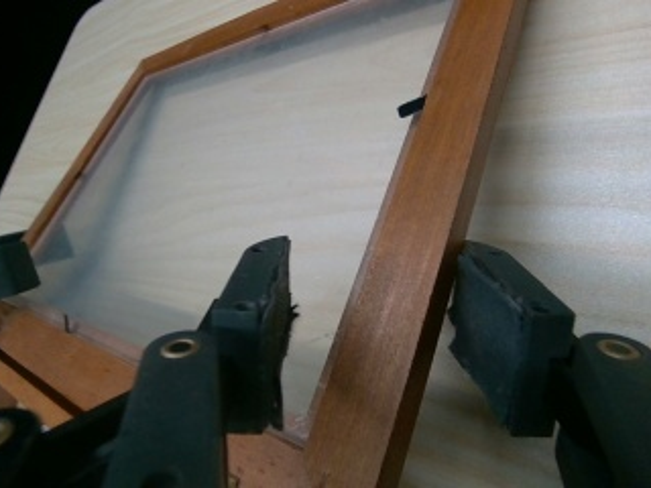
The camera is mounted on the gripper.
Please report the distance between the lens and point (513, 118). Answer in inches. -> Approx. 5.3 inches.
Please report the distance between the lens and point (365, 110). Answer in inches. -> Approx. 6.9 inches.
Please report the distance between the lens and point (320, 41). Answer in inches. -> Approx. 8.2 inches.
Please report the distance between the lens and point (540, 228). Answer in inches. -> Approx. 4.7 inches.
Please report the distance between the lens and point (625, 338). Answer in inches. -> Approx. 2.6 inches.
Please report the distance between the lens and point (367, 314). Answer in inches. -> Approx. 3.8 inches.
